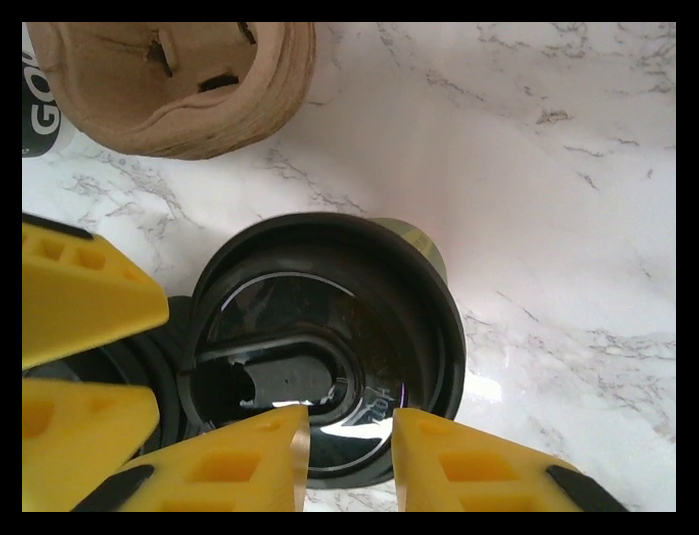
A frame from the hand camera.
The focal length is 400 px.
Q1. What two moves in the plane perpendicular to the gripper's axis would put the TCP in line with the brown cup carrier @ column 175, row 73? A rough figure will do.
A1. Just 9 cm left and 8 cm up.

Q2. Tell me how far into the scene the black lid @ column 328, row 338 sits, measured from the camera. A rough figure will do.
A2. Close to 11 cm.

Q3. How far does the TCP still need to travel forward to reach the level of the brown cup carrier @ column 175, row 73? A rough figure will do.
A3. Around 15 cm to go.

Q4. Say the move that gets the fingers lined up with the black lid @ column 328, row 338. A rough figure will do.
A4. 1 cm left and 1 cm up, then it's aligned.

